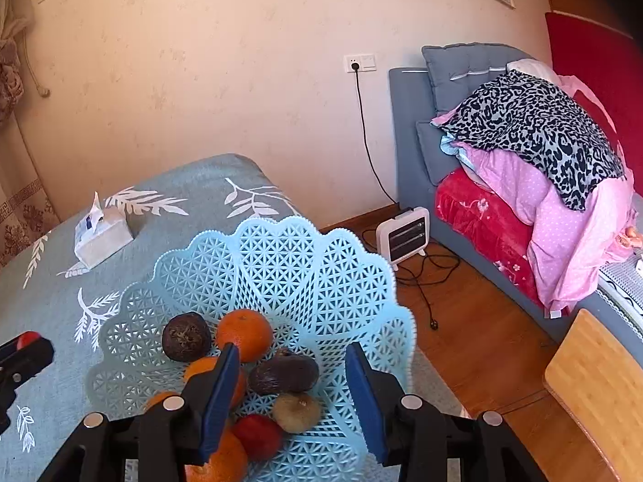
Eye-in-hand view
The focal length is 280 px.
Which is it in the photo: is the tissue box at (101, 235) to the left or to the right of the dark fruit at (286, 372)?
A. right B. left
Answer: B.
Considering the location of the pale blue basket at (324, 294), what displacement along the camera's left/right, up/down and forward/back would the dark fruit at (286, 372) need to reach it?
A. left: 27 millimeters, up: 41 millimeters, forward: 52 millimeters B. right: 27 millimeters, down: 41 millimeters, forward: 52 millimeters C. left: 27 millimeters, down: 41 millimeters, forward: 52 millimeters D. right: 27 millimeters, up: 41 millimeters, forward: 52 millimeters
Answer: D.
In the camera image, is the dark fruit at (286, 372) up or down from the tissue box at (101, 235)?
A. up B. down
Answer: B.
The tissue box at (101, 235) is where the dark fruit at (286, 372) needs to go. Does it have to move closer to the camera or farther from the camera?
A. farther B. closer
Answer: A.
